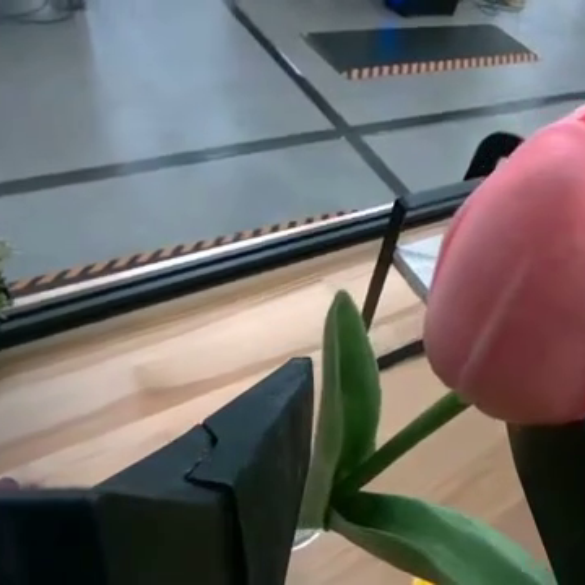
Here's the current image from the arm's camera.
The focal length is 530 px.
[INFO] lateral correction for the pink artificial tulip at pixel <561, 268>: 0.014 m right
